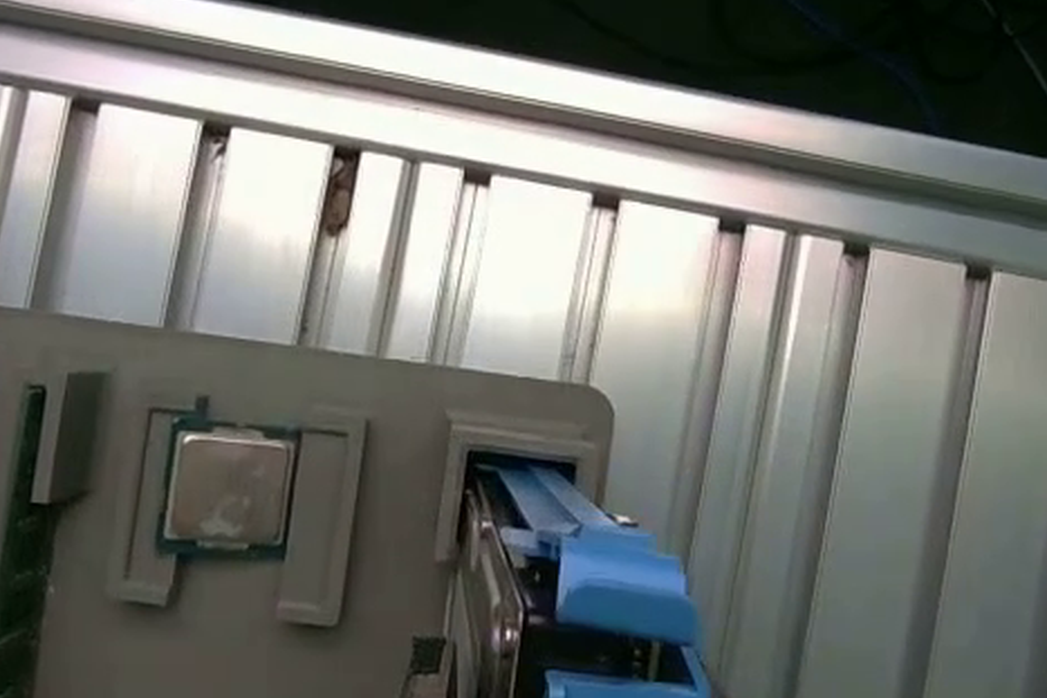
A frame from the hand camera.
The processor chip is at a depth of 0.245 metres.
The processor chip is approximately 0.032 metres in width.
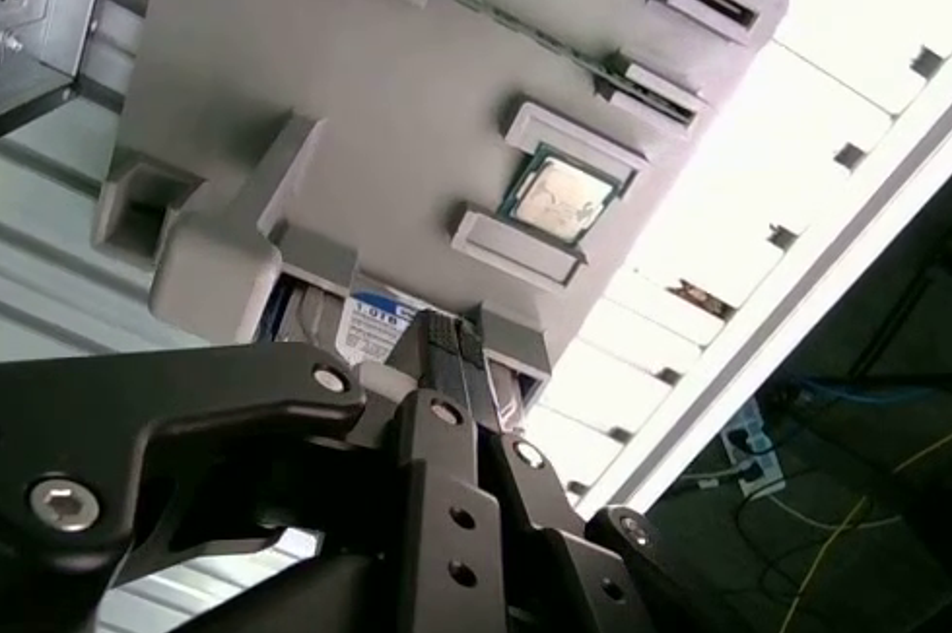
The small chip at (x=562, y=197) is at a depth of 0.311 metres.
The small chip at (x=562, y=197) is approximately 0.034 metres in width.
